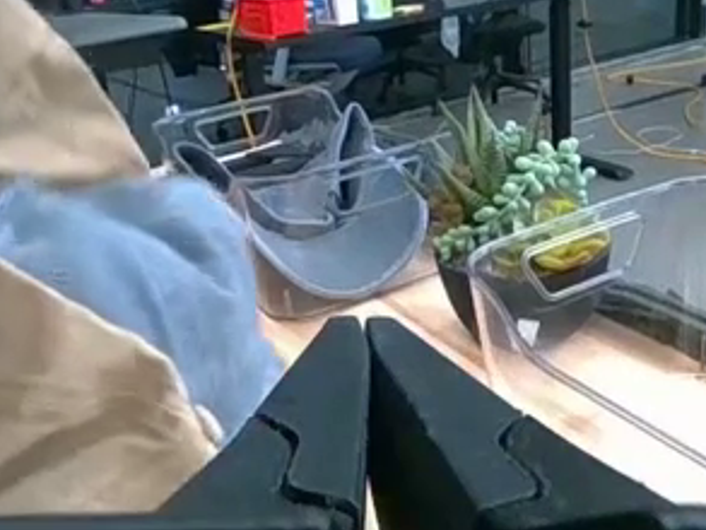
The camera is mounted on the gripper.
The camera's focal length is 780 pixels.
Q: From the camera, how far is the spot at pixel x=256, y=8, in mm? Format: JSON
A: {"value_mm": 2536}
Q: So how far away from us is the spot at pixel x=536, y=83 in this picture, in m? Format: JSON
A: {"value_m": 4.153}
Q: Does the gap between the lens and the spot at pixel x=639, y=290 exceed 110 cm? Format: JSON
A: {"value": false}
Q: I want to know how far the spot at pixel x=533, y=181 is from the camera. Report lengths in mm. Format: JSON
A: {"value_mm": 459}
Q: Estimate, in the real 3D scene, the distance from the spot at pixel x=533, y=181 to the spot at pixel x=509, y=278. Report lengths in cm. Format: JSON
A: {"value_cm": 6.0}
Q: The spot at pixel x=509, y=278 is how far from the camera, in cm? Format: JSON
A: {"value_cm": 44.5}
